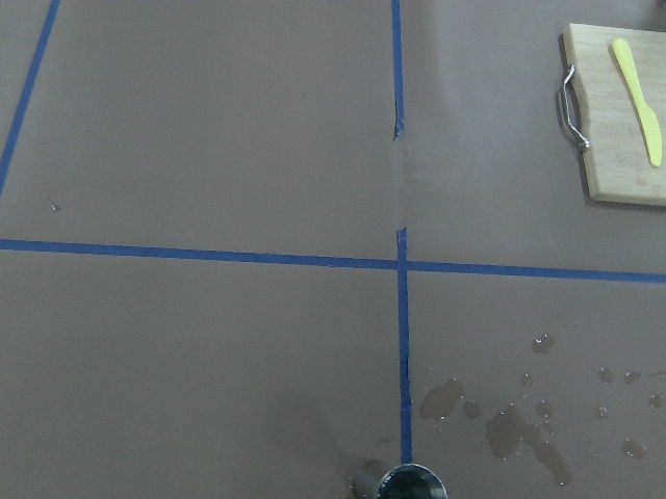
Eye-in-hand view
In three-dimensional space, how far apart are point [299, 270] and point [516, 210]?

24.2 centimetres

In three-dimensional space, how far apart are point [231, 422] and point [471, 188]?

33.7 centimetres

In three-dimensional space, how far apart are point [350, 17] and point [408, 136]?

17.7 centimetres

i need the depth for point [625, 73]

56.9 centimetres

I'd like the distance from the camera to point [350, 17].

58.7 centimetres

